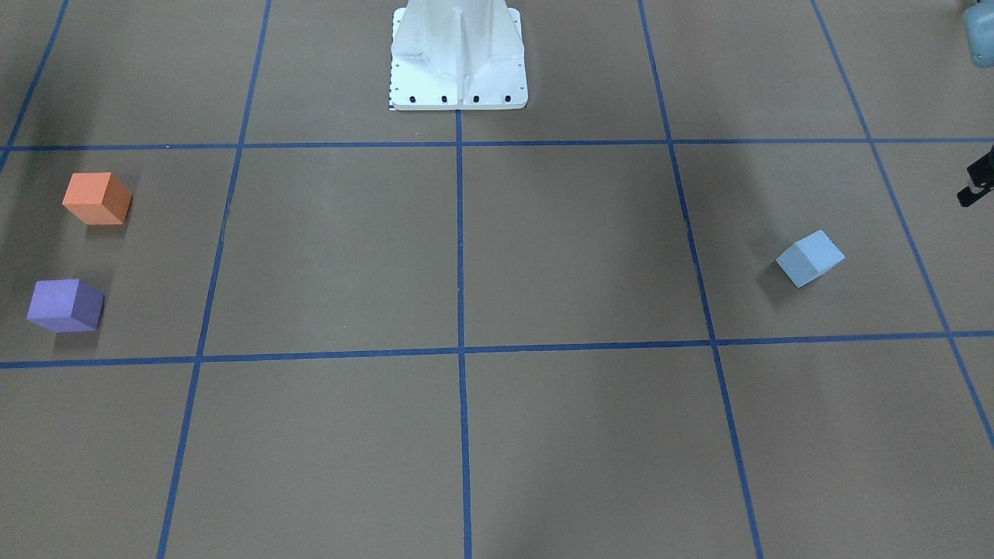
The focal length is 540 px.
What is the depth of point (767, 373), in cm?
84.1
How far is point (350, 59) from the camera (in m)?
1.066
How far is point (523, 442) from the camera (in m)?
0.779
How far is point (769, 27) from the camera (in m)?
1.164
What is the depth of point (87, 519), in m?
0.715
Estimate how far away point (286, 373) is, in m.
0.808
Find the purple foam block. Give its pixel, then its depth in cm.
(63, 306), 76.9 cm
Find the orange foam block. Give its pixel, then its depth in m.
(96, 198), 0.842 m
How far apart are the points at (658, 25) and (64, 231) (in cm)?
118.2
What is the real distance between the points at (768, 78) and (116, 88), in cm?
127.8
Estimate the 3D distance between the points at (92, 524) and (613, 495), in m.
0.703
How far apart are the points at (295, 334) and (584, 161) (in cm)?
58.4
